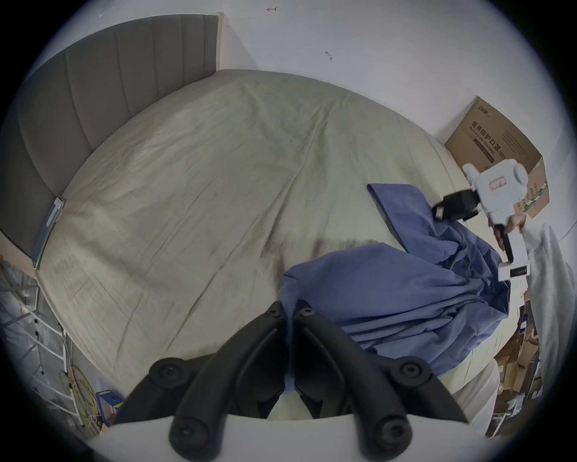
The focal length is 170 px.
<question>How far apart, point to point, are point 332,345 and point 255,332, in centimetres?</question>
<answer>3.6 cm</answer>
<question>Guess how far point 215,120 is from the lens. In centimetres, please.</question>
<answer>28.8 cm</answer>
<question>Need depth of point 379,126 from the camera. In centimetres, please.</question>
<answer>44.1 cm</answer>
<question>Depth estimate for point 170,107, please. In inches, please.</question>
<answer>12.4 in</answer>
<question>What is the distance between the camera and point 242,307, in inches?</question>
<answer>5.8 in</answer>
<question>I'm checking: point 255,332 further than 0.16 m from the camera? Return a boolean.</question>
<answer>false</answer>
